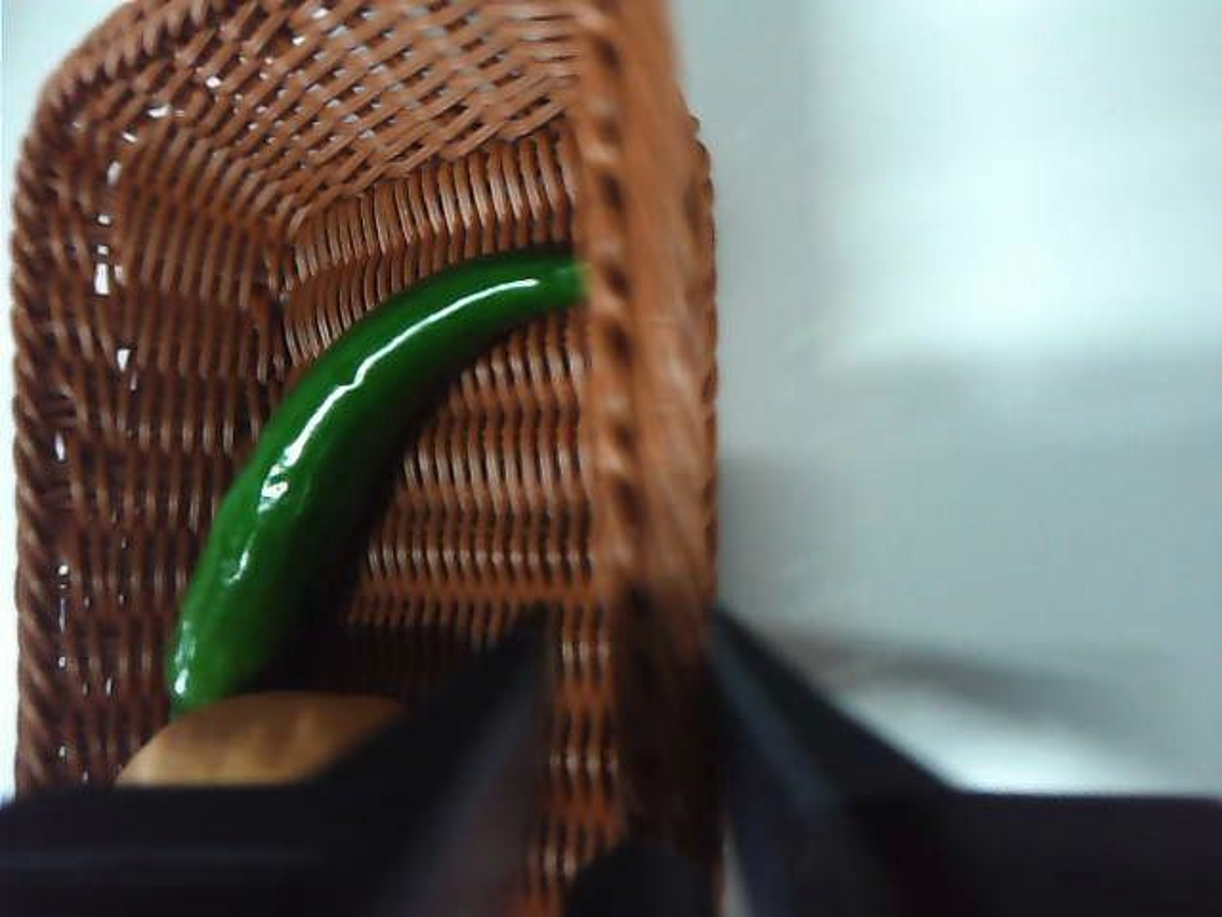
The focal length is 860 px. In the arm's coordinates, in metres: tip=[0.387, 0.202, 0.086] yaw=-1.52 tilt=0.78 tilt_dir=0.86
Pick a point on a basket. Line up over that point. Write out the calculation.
Basket: at (249, 167)
Spot straight below the gripper: (633, 662)
Gap right in the picture ≈ -0.139 m
Gap up in the picture ≈ 0.120 m
Picture right, in the arm's axes = (cos(yaw), sin(yaw)) = (cos(-1.52), sin(-1.52)) = (0.051, -0.999)
Picture up, in the arm's axes = (-sin(yaw), cos(yaw)) = (0.999, 0.051)
Move = gap right × picture right + gap up × picture up = -0.139 × (0.051, -0.999) + 0.120 × (0.999, 0.051) = (0.113, 0.145) m
Goal = tip + move = (0.387, 0.202) + (0.113, 0.145) = (0.500, 0.347) m
Distance to move = √(0.113² + 0.145²) = 0.184 m
Lined up already (within 0.02 m)? 0.184 ≥ 0.02, so no
